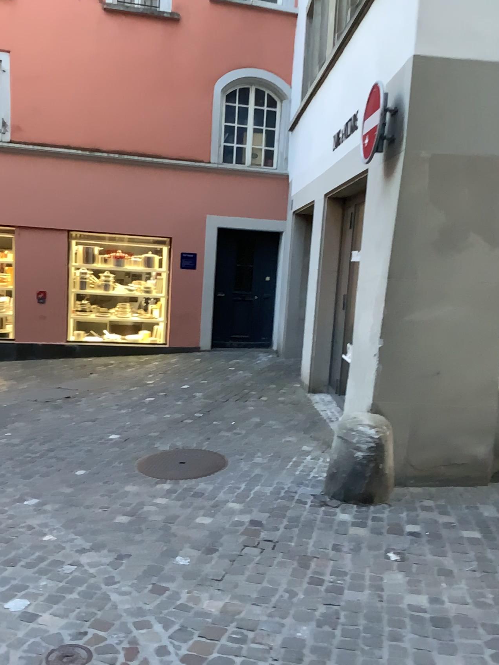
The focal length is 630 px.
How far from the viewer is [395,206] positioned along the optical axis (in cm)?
430

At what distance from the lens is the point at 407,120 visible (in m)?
4.26

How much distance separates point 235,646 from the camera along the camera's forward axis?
2516 mm

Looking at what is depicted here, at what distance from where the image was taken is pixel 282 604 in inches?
112

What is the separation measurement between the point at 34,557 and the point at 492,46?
4.18m

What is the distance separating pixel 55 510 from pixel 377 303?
249 cm

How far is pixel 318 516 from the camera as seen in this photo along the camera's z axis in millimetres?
3909

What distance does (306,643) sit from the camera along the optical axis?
2543 millimetres

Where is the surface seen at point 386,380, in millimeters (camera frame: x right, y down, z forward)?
(945, 332, 4368)

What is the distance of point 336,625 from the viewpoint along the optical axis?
105 inches

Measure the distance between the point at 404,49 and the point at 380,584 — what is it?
3393 mm

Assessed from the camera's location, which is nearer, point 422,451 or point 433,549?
point 433,549

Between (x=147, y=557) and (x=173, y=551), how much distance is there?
155 mm

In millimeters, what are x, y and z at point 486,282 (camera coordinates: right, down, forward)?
(1622, -337, 4346)

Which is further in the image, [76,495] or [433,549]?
[76,495]

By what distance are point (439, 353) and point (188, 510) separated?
6.56 ft

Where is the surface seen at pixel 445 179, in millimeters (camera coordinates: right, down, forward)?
(1323, -1031, 4291)

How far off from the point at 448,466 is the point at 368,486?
688mm

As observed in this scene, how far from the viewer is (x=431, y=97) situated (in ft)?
13.9

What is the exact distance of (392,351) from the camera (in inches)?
172
